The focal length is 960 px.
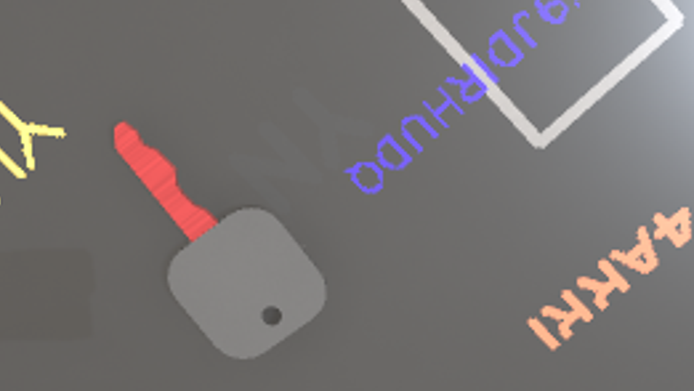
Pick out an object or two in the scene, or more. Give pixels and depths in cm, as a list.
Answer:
- key [230, 261]: 18.5 cm

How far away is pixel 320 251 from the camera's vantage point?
0.187m

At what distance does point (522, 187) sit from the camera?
183mm

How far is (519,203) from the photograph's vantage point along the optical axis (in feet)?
0.604

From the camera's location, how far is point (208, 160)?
0.184 meters
